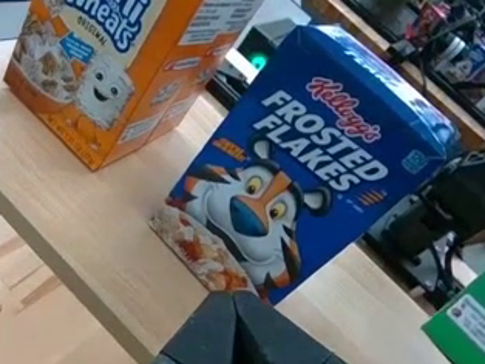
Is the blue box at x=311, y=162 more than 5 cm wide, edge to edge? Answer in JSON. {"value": true}
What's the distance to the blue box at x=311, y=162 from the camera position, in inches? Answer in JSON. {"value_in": 8}
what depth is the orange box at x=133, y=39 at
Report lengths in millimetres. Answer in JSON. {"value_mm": 218}
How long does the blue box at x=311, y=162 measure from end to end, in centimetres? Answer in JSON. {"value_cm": 13}
